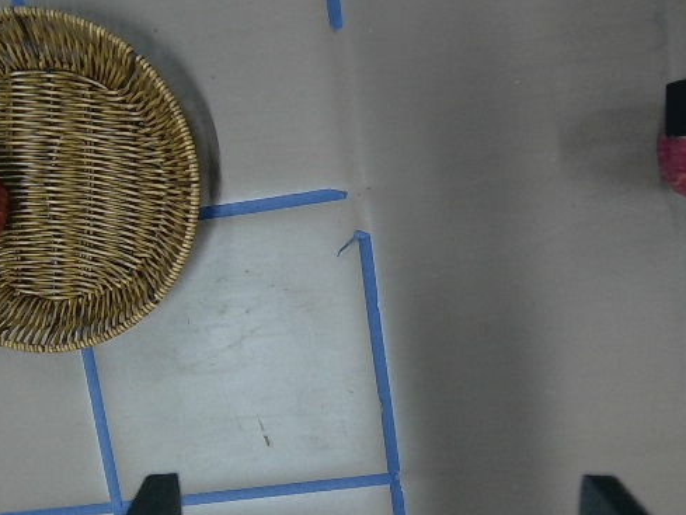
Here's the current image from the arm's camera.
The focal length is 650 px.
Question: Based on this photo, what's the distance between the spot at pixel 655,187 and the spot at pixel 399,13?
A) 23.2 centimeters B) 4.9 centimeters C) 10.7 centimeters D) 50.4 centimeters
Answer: A) 23.2 centimeters

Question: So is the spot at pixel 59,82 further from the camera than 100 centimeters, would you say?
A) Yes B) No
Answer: B) No

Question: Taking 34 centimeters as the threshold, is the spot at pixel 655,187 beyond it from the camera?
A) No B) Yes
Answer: B) Yes

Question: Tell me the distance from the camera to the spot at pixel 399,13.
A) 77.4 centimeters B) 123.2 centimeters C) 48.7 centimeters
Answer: C) 48.7 centimeters

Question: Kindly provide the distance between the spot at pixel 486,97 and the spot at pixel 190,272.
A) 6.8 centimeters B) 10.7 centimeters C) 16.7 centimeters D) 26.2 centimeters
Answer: D) 26.2 centimeters

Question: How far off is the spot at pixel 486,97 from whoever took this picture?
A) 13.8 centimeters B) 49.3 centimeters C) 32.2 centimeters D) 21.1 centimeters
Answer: B) 49.3 centimeters

